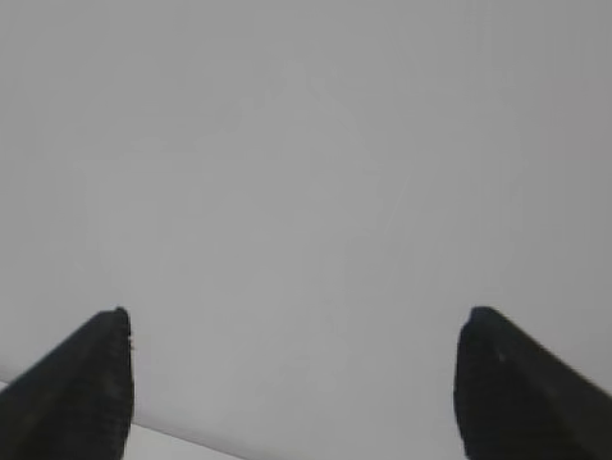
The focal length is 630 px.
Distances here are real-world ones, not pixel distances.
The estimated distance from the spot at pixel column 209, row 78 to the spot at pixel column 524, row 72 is 9.6 in.
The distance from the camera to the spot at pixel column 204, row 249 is 23.0 in.
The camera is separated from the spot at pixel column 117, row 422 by 4.3 in.
